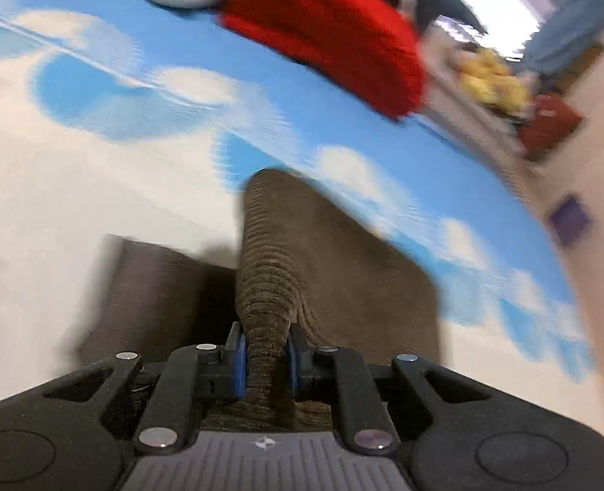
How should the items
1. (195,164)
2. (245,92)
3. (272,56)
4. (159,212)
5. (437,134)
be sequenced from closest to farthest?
1. (159,212)
2. (195,164)
3. (245,92)
4. (272,56)
5. (437,134)

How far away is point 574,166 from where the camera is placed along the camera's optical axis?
1416 mm

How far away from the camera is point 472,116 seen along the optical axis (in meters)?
1.39

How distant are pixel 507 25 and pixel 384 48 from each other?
1810mm

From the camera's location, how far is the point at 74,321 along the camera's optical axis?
0.24 m

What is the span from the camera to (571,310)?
99.7 centimetres

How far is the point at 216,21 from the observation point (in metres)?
0.74

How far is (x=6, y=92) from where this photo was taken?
307 millimetres

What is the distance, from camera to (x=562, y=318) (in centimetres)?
90.9

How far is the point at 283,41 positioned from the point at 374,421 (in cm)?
87.9

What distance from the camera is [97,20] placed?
19.49 inches

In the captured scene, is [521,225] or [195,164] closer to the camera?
[195,164]

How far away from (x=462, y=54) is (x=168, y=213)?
74.90 inches

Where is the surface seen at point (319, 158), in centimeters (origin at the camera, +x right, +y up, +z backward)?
(3.1, 14.2, -59.3)

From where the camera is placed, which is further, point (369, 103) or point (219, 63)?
point (369, 103)

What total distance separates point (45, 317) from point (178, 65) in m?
0.47

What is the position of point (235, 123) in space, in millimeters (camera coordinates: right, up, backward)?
(-97, 182, -517)

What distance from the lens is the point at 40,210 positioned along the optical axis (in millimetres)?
270

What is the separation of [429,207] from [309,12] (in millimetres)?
506

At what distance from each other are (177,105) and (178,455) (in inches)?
19.60

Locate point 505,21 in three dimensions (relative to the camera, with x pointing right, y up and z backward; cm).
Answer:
(134.7, 141.6, -175.4)

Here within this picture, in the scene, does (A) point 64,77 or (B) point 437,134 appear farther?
(B) point 437,134

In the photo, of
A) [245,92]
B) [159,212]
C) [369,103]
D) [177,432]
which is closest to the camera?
[177,432]
